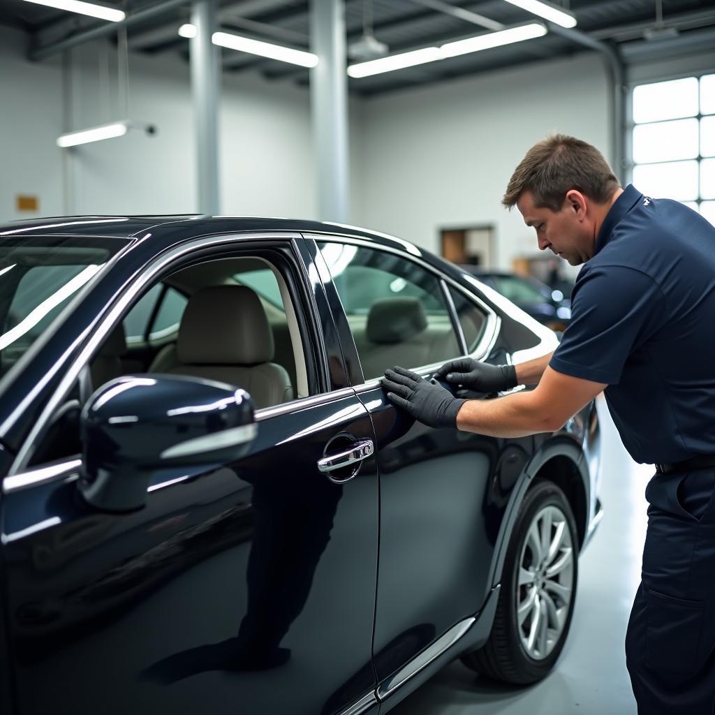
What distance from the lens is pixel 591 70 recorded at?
48.7ft

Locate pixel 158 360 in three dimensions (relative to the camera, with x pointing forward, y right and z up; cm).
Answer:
(278, -70, -1)

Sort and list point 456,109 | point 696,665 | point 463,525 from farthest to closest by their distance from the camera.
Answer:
point 456,109 > point 463,525 > point 696,665

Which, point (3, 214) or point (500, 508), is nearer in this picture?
point (500, 508)

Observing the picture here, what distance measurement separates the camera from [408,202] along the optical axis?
17.7m

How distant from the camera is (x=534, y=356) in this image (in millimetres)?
2467

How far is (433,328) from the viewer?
8.25 feet

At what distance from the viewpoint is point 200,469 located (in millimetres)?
1348

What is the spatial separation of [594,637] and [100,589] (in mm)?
2213

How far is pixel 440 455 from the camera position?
1.96 meters

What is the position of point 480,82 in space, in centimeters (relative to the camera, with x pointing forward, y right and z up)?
(1636, 254, 570)

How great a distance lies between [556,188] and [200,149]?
365 inches

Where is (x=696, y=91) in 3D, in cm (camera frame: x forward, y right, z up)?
(1359, 582, 458)

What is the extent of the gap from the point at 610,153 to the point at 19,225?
14.1 m

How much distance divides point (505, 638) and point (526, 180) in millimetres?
1340

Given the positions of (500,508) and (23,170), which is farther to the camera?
(23,170)

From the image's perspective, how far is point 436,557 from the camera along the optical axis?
195cm

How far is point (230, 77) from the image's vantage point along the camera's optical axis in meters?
15.6

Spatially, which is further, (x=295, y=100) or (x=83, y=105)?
(x=295, y=100)

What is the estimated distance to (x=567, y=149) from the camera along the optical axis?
5.79ft

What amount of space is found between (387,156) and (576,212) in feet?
55.1

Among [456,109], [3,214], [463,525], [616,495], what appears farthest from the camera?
[456,109]

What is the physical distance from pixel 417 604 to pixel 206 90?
955 centimetres
